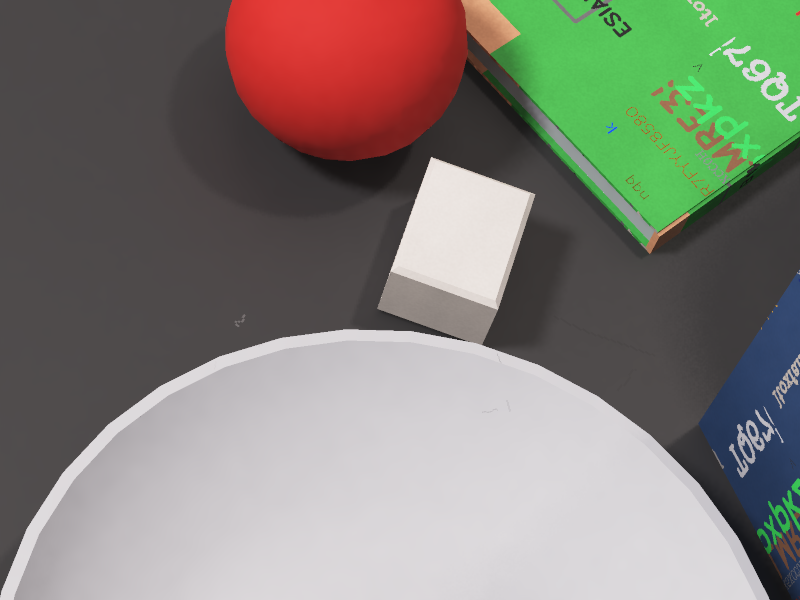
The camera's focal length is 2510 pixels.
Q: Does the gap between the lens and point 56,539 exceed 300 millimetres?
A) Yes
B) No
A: A
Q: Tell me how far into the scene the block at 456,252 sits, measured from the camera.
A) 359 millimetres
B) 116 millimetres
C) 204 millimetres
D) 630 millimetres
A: D
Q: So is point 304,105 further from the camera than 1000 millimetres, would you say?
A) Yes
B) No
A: B
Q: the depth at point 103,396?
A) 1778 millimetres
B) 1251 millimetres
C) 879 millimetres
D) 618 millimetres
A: D
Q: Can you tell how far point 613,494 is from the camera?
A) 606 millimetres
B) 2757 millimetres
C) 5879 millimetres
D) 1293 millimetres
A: A
